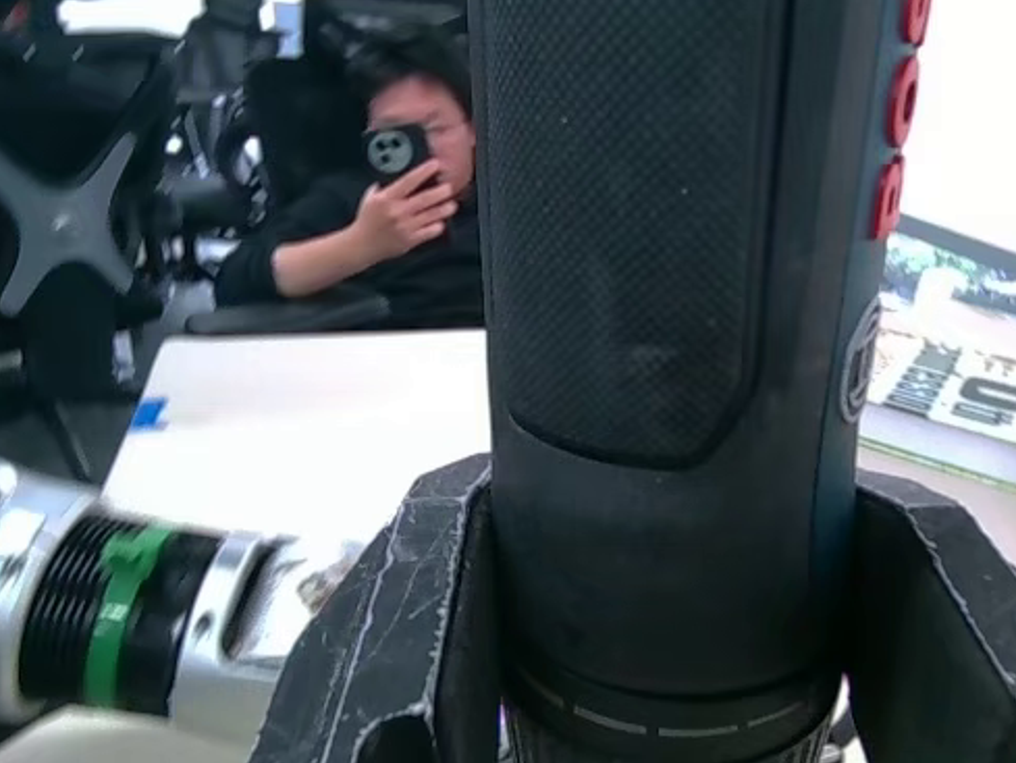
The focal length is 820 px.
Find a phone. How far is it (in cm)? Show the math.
Location: (393, 148)
Edge pixels: (366, 161), (427, 141)
Size in pixels = sqrt((427 - 366)^2 + (161 - 141)^2) = 64 px
Actual size ≈ 7.7 cm
Depth = focal length * actual size / size in pixels = 820 * 7.7 / 64 = 98.7 cm
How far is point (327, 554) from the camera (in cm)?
24.7
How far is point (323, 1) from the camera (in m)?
1.01
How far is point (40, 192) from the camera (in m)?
1.09
